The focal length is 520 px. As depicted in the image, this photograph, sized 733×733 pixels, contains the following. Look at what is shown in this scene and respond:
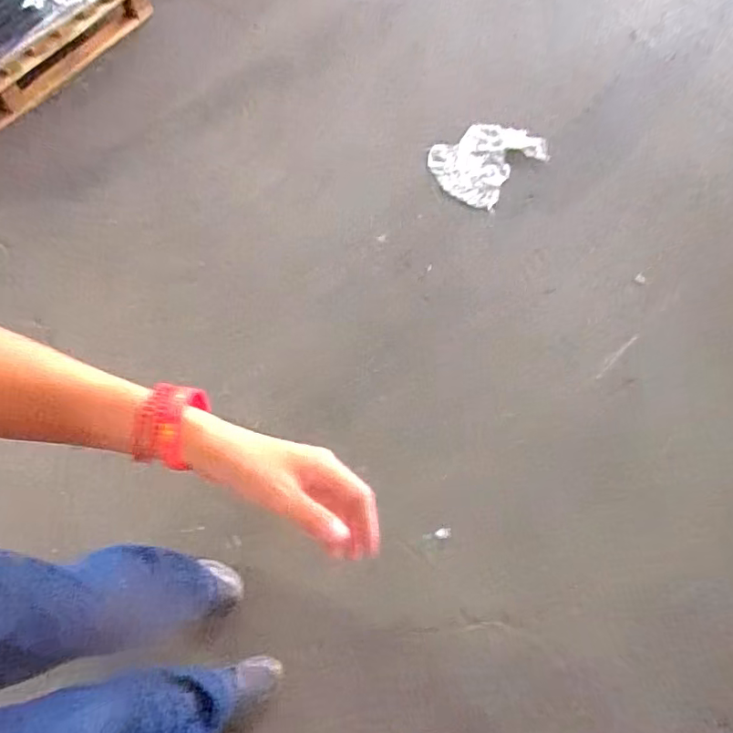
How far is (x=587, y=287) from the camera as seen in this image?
1.447 meters

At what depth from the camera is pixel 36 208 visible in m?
1.544

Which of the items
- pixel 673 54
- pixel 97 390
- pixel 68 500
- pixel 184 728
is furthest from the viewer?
pixel 673 54

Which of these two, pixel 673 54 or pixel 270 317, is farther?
pixel 673 54

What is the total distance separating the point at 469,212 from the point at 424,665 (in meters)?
1.154

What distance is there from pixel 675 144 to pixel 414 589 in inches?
63.39

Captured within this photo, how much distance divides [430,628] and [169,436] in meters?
0.953

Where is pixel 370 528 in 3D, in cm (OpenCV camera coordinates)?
(0.3, 11.2, 36.2)

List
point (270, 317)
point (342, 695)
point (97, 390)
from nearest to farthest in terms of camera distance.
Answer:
point (97, 390), point (342, 695), point (270, 317)

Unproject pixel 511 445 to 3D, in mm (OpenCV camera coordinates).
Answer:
(347, 189, 1254)

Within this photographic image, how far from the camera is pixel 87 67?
172.5cm

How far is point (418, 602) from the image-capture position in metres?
1.113

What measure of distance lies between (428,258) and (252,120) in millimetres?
704

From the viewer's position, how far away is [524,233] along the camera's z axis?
1486 mm

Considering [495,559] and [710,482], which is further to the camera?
[710,482]

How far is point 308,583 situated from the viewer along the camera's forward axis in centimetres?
113.6

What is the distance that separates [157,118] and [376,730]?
1776 millimetres

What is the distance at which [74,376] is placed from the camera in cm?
32.4

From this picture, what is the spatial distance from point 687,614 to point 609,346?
64.0 cm

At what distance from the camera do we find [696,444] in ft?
4.206

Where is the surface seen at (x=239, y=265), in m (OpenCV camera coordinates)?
(-0.363, -0.288, 1.494)

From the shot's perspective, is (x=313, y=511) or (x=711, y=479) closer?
(x=313, y=511)

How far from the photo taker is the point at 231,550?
3.691 ft
